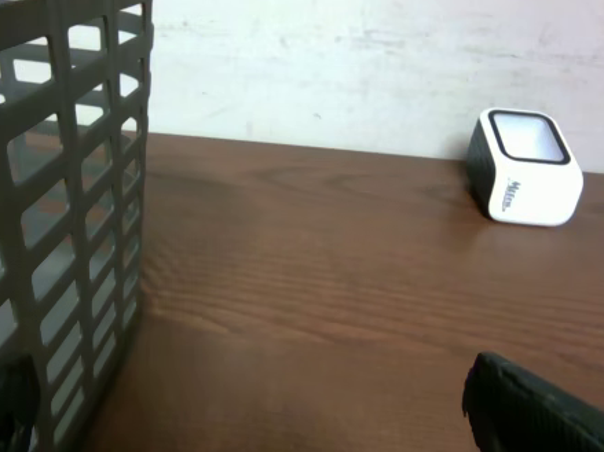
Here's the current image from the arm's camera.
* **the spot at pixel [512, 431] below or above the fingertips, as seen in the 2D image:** below
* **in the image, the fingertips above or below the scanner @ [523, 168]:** below
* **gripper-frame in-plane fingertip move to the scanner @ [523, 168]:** 27 cm to the right, 8 cm down
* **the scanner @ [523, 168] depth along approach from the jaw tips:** 35 cm
